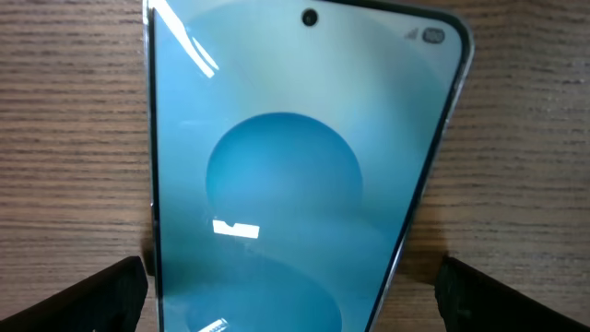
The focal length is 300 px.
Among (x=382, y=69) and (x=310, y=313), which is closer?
(x=382, y=69)

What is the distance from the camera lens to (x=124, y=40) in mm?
73

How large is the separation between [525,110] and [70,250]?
0.14 m

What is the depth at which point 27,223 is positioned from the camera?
0.10 metres

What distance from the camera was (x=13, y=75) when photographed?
7.7 cm

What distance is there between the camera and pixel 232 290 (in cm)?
9.6

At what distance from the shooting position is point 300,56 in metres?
0.07

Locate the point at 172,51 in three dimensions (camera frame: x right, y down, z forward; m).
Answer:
(-0.029, -0.027, 0.070)

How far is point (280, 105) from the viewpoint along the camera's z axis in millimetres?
74

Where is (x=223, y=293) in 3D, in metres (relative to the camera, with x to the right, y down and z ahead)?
(-0.023, 0.041, 0.096)

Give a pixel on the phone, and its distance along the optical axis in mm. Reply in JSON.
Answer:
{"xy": [276, 184], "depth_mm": 82}

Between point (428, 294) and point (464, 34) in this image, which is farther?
point (428, 294)

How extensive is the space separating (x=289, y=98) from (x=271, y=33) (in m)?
0.01

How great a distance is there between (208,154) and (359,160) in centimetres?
4.0

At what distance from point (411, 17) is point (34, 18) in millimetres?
90

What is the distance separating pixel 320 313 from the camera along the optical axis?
99 millimetres

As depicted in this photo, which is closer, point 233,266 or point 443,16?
point 443,16

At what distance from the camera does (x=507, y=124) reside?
7.8cm
